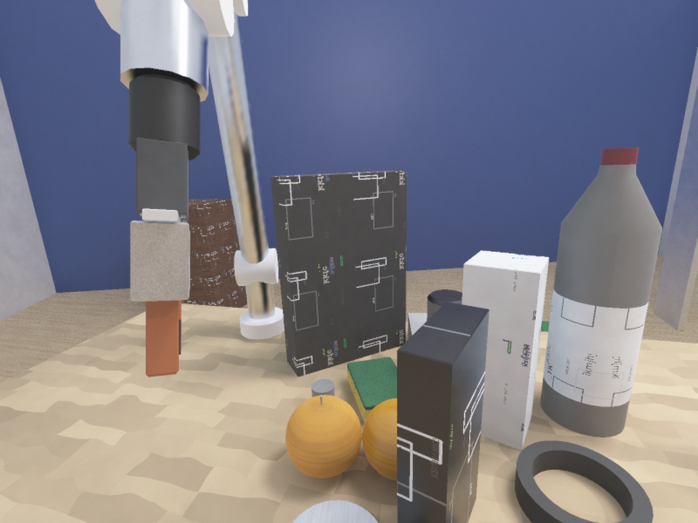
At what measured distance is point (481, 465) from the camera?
0.37 metres

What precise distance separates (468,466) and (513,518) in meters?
0.08

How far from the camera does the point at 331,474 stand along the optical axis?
0.34 m

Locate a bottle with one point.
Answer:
(600,300)

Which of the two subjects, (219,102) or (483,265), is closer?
(483,265)

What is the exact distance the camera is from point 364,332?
1.901ft

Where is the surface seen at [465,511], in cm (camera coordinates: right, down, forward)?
(9.6, 20.5, 29.7)

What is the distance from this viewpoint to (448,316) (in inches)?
10.83

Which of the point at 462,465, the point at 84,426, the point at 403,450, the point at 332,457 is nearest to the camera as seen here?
the point at 403,450

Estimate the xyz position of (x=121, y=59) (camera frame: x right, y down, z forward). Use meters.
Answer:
(-0.132, -0.117, 0.210)

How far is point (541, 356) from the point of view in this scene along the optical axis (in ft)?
1.89

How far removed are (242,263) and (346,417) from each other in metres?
0.36

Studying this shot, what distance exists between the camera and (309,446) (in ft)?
1.10

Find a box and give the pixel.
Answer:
[508, 337]

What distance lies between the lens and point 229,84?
19.44 inches

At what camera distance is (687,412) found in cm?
43.8

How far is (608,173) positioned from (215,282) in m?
2.37

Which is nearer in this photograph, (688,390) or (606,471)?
(606,471)

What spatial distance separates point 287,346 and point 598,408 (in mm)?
410
